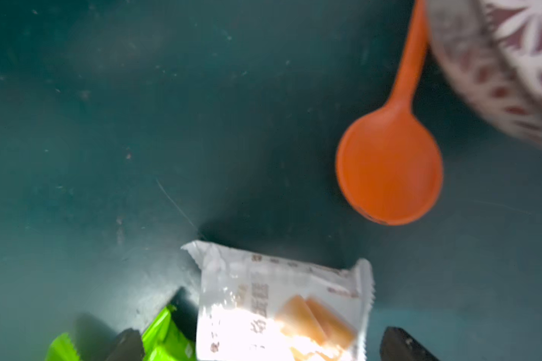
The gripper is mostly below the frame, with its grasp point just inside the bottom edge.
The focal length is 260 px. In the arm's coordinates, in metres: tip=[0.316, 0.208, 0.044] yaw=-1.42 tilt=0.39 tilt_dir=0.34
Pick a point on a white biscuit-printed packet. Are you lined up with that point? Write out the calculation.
White biscuit-printed packet: at (283, 312)
Where the gripper would land: (259, 325)
Error right in the picture ≈ 0.011 m
Error up in the picture ≈ 0.005 m
Picture right, in the arm's axes = (cos(yaw), sin(yaw)) = (cos(-1.42), sin(-1.42)) = (0.150, -0.989)
Picture up, in the arm's axes = (-sin(yaw), cos(yaw)) = (0.989, 0.150)
Move = error right * picture right + error up * picture up = 0.011 * (0.150, -0.989) + 0.005 * (0.989, 0.150) = (0.007, -0.010) m
Target = tip + move = (0.316, 0.208) + (0.007, -0.010) = (0.323, 0.198) m
Length of the move = sqrt(0.007^2 + (-0.010)^2) = 0.012 m
Lined up (within 0.02 m)? 0.012 < 0.02, so yes
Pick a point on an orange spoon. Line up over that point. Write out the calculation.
Orange spoon: at (389, 172)
Where the gripper would land: (259, 325)
Error right in the picture ≈ 0.055 m
Error up in the picture ≈ 0.061 m
Picture right, in the arm's axes = (cos(yaw), sin(yaw)) = (cos(-1.42), sin(-1.42)) = (0.150, -0.989)
Picture up, in the arm's axes = (-sin(yaw), cos(yaw)) = (0.989, 0.150)
Move = error right * picture right + error up * picture up = 0.055 * (0.150, -0.989) + 0.061 * (0.989, 0.150) = (0.069, -0.045) m
Target = tip + move = (0.316, 0.208) + (0.069, -0.045) = (0.385, 0.163) m
Length of the move = sqrt(0.069^2 + (-0.045)^2) = 0.082 m
Lined up before the move (within 0.02 m)? 0.082 >= 0.02, so no
